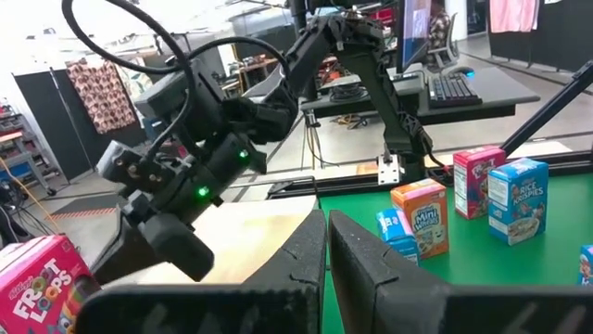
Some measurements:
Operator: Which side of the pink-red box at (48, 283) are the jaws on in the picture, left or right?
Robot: right
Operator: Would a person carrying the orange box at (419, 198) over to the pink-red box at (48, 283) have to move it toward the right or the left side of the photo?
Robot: left
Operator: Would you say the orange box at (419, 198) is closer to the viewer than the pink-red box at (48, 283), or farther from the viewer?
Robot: farther
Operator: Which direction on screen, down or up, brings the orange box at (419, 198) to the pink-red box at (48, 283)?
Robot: down
